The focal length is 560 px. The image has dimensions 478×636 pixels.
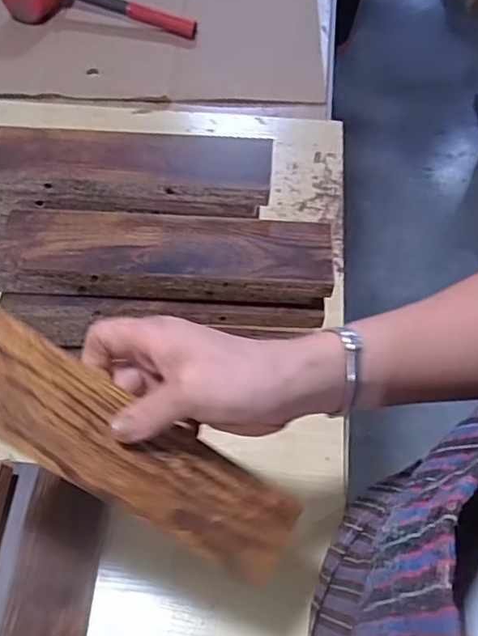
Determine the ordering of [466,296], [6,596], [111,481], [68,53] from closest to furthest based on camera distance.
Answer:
1. [111,481]
2. [466,296]
3. [6,596]
4. [68,53]

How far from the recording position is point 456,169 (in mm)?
2177

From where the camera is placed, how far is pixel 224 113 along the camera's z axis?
80.3 cm

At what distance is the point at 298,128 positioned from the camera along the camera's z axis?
0.786 m

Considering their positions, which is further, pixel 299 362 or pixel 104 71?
pixel 104 71

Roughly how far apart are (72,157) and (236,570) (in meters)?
0.335

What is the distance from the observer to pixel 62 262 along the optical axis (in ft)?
1.326

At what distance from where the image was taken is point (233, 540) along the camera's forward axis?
328 mm

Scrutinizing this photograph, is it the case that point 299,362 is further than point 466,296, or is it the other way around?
point 466,296

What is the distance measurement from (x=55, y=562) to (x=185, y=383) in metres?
0.227

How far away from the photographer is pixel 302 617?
41.3cm

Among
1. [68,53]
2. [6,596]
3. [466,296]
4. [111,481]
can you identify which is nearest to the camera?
[111,481]

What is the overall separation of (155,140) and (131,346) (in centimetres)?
21.7

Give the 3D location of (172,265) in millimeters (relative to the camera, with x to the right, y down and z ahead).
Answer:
(-49, -36, 403)

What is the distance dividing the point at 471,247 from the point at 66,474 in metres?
1.901

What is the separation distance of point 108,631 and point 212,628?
0.267 ft

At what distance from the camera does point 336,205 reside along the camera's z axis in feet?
2.301

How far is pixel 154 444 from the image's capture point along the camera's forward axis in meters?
0.317

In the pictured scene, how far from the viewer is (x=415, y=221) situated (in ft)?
6.636

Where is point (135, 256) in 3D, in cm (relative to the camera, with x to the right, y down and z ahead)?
(-7.7, -4.4, 41.0)

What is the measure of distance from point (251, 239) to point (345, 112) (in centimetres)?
222.0

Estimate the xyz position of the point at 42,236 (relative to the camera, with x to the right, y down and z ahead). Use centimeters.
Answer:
(-14.9, -6.0, 41.8)
